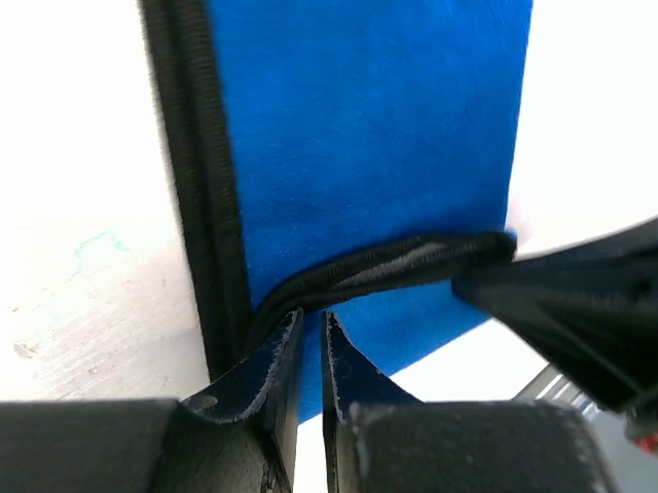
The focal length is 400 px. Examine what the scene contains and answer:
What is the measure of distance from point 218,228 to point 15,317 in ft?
0.202

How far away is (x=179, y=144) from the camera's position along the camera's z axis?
0.388ft

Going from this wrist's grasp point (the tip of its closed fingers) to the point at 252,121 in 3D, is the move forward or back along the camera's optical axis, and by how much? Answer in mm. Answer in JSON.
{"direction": "back", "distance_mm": 24}

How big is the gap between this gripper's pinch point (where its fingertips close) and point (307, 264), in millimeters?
19

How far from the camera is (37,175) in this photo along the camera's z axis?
105mm

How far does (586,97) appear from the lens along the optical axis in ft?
0.720

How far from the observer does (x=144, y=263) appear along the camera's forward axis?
0.126 meters

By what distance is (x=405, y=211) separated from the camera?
167 mm

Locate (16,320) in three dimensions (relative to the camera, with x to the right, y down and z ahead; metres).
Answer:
(-0.091, 0.020, 0.113)

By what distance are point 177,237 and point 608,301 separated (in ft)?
0.464

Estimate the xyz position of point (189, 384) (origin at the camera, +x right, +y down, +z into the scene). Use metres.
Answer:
(-0.054, 0.050, 0.147)

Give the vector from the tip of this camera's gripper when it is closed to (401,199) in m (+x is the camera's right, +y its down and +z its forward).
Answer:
(0.035, -0.045, 0.016)

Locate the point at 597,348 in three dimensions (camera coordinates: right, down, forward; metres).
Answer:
(0.097, 0.037, 0.147)

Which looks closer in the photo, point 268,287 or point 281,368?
point 281,368

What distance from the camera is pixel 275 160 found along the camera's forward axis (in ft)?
0.432

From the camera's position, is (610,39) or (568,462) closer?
(568,462)

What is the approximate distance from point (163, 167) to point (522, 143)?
0.171 meters

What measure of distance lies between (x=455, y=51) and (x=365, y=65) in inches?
1.76

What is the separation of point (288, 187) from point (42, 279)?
7.8 cm

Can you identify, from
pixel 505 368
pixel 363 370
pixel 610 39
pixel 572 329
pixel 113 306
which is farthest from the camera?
pixel 505 368

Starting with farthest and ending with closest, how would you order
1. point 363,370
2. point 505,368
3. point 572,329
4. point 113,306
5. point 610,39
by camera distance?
point 505,368, point 610,39, point 572,329, point 113,306, point 363,370

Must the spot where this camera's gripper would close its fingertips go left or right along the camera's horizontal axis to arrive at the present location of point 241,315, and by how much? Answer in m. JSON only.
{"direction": "left", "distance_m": 0.025}

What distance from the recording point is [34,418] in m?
0.033

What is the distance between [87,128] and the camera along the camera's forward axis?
0.108 meters

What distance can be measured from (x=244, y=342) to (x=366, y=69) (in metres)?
0.106

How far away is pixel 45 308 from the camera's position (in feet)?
0.379

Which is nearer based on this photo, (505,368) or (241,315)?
(241,315)
